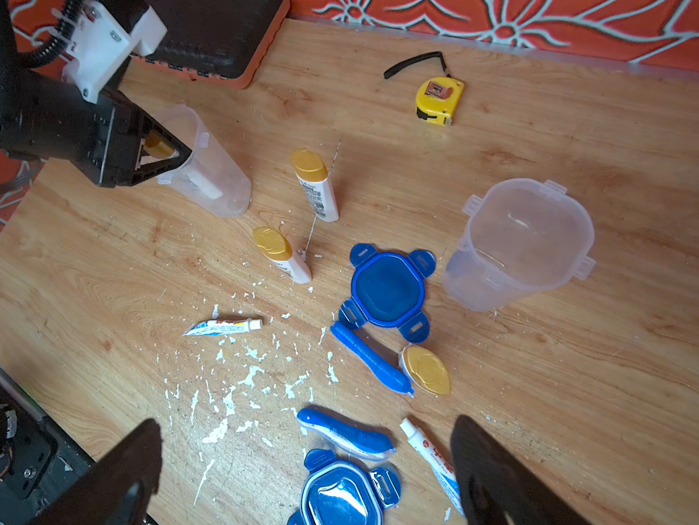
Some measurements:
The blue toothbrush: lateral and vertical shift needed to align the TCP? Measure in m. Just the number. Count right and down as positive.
0.040, 0.213
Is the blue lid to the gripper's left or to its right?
right
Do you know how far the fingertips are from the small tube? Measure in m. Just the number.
0.268
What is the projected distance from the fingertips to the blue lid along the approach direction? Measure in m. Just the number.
0.117
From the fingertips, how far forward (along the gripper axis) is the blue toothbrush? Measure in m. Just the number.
0.150
